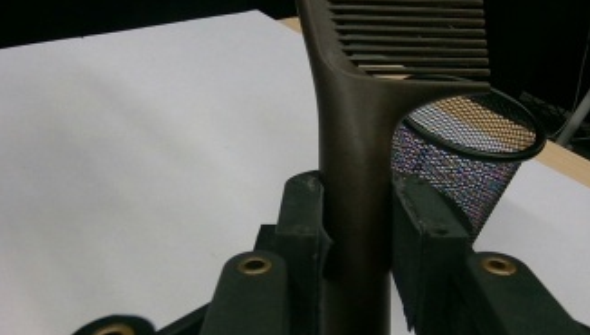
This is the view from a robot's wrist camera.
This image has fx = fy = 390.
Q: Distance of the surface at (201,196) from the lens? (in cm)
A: 28.4
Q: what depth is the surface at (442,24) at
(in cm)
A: 8.6
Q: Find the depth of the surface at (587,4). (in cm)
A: 147.7
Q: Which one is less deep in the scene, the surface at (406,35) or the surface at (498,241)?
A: surface at (406,35)
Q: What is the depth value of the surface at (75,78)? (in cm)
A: 38.4
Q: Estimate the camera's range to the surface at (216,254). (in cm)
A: 24.6
